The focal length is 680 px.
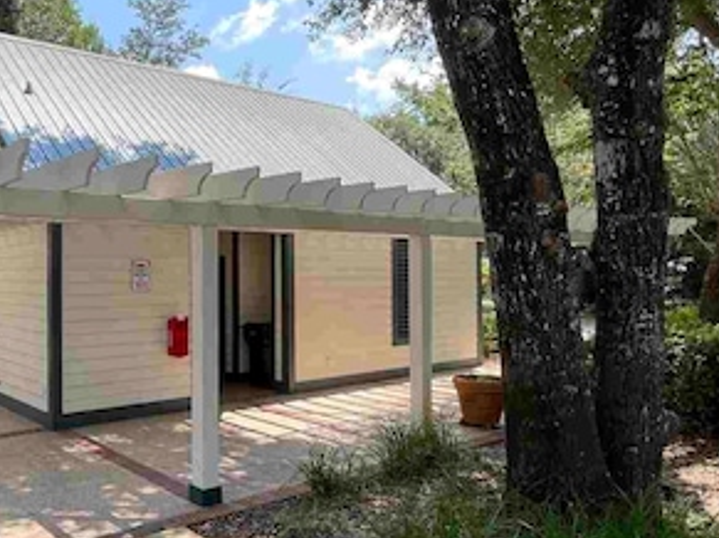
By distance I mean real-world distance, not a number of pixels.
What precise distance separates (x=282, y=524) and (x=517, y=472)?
1549 mm

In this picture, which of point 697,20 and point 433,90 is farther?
point 433,90

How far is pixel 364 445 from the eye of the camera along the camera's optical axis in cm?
719

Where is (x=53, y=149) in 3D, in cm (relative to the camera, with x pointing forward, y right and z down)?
(740, -361, -143)

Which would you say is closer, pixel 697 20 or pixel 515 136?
pixel 515 136

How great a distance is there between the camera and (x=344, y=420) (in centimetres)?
842

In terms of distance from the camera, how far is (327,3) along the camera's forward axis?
782 centimetres

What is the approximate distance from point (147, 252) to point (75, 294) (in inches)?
45.3

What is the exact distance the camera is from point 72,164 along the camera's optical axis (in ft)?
12.4

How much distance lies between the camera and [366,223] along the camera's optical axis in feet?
20.7

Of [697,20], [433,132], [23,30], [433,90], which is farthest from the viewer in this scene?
[433,132]

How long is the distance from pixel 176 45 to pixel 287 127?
15.2 m

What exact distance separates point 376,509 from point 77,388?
13.7 ft

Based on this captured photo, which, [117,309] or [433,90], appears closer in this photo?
[117,309]

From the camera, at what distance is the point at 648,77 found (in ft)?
14.7

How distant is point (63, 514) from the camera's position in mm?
4751

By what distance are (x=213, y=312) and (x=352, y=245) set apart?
18.3 feet

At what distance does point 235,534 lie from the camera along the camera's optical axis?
468 cm

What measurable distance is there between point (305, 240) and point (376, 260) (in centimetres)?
151

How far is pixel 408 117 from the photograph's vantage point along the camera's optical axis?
99.9ft

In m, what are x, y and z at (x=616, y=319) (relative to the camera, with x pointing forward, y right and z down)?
(4.62, 1.45, 0.31)

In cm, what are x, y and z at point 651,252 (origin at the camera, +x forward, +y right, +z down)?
(460, 163, -9)

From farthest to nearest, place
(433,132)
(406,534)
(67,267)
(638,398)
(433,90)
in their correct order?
(433,132) → (433,90) → (67,267) → (638,398) → (406,534)
